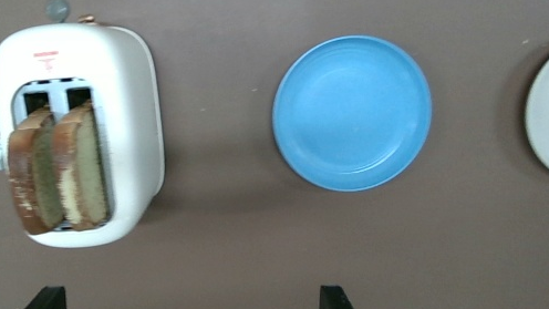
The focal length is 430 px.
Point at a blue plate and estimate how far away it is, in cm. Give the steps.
Pixel: (352, 112)
Edge pixels: (274, 123), (431, 103)
Span in pixels = √((431 - 274)² + (123 - 103)²) = 158 px
True span ≈ 19.8 cm
Distance = focal length · true span / span in pixels = 430 · 19.8 / 158 = 53.9 cm
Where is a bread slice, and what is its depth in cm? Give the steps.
Pixel: (32, 177)
Edge pixels: (27, 116), (40, 233)
Span in pixels = √((40 - 27)² + (233 - 116)²) = 118 px
True span ≈ 10.5 cm
Distance = focal length · true span / span in pixels = 430 · 10.5 / 118 = 38.3 cm
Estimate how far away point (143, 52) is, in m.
0.519
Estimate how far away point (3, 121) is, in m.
0.410
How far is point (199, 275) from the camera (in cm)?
61.1
